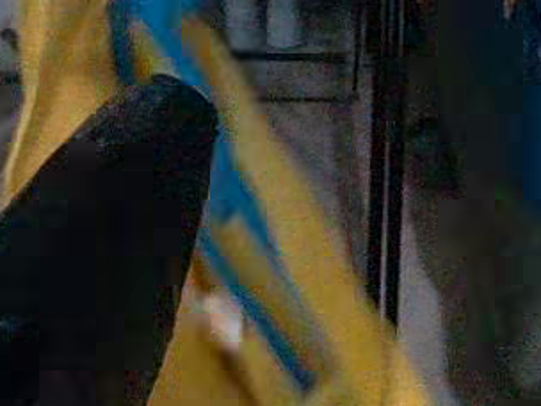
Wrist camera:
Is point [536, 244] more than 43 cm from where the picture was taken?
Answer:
Yes
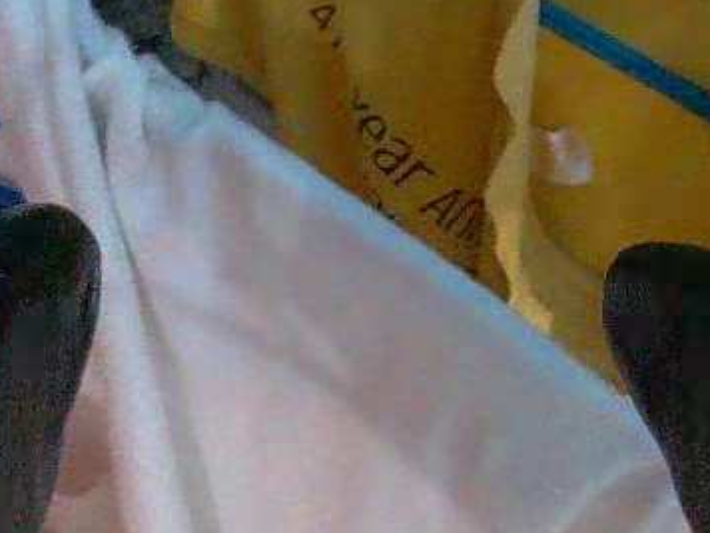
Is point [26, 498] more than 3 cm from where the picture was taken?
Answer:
Yes
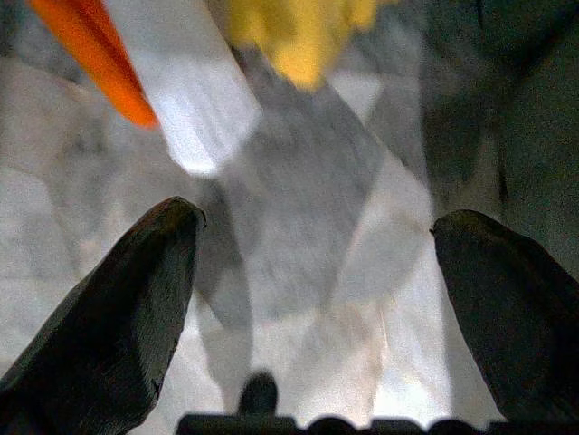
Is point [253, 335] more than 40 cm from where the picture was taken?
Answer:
Yes
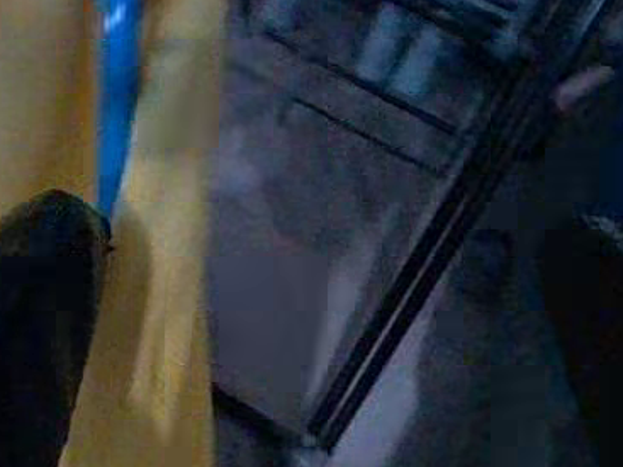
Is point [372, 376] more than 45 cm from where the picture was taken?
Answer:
Yes
